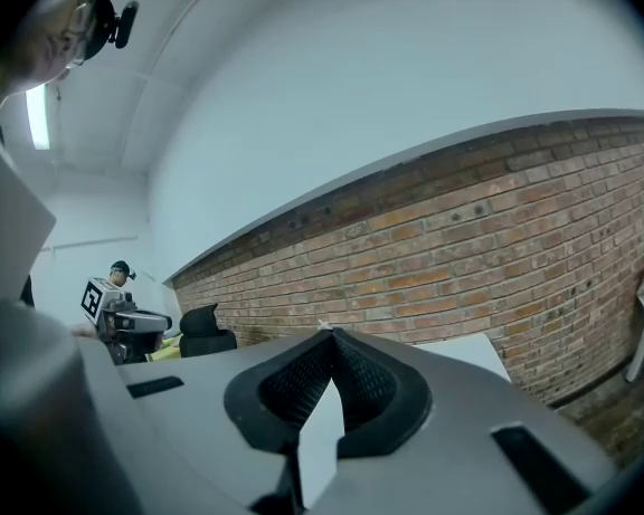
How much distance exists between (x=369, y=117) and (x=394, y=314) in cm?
70.1

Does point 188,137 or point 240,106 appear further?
point 188,137

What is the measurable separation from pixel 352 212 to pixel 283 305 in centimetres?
60.7

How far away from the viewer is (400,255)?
1.890ft

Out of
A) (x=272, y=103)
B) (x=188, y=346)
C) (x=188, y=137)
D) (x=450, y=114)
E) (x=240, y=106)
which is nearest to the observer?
(x=450, y=114)

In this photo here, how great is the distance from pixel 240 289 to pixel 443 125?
129.1 centimetres

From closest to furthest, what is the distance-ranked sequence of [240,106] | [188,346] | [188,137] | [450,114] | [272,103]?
1. [450,114]
2. [272,103]
3. [240,106]
4. [188,346]
5. [188,137]

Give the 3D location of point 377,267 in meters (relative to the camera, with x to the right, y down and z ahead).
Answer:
(0.211, 0.040, 0.625)

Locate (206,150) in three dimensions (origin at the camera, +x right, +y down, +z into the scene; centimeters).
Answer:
(-74.4, -66.7, 84.6)

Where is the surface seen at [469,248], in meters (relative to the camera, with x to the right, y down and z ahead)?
(0.494, -0.024, 0.457)

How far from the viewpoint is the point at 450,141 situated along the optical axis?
1.180 feet

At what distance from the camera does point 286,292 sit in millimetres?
873

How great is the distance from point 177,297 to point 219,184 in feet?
7.05

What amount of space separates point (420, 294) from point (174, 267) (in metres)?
1.99

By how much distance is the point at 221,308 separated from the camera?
4.182ft

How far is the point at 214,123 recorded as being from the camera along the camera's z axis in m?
0.79

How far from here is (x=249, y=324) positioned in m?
1.10

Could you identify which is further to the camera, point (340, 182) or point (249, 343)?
point (249, 343)

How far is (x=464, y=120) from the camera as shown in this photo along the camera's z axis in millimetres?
286

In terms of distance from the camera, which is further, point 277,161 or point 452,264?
point 277,161

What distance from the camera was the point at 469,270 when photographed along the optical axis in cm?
46.6

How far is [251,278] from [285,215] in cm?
47.2

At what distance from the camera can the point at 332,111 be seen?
0.46 meters
